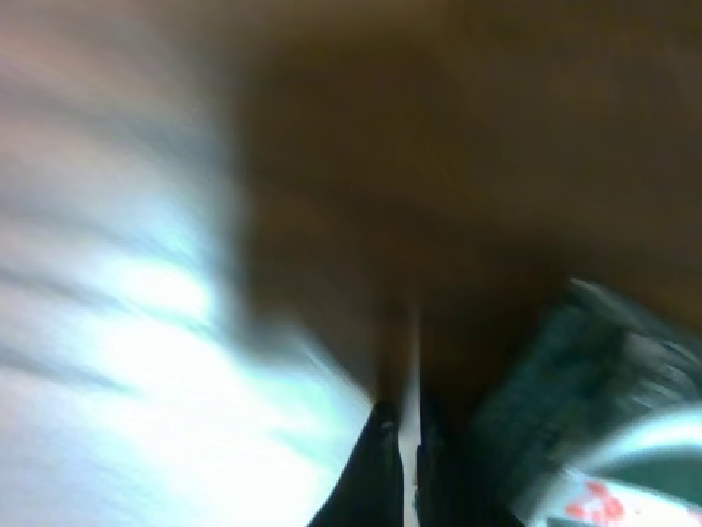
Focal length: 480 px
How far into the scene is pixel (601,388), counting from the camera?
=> Around 8.4 cm.
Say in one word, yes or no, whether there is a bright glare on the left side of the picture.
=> Yes
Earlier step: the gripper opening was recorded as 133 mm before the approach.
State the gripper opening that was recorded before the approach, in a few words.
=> 133 mm
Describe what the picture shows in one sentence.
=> A blurry close-up shows a brownish surface with a bright glare and a dark shadow, dark gripper tips at the bottom edge, and a dark green item with white and red markings in the lower right corner.
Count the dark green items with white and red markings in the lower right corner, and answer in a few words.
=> Just one
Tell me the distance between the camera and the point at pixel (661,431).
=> Around 8.2 cm.
